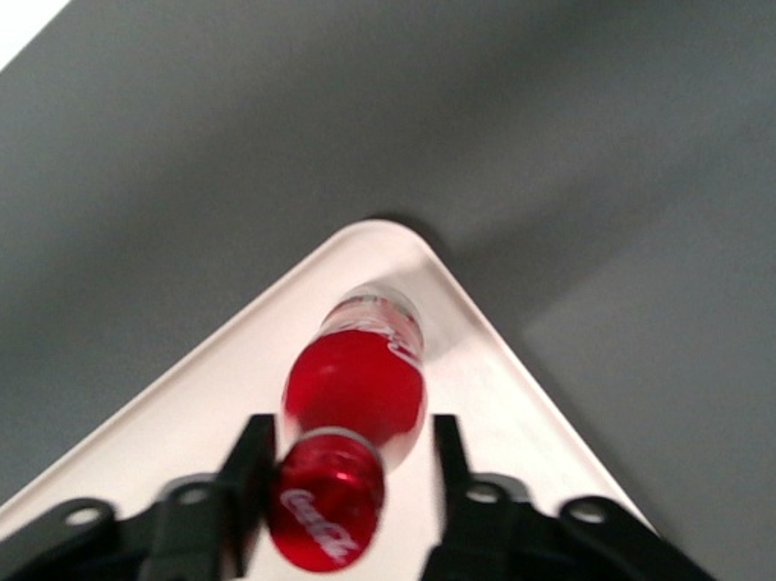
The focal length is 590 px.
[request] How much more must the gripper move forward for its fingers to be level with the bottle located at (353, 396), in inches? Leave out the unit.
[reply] 0.4
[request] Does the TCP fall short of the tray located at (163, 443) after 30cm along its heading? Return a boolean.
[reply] False
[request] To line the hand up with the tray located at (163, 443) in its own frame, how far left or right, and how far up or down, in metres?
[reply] left 0.111; down 0.076
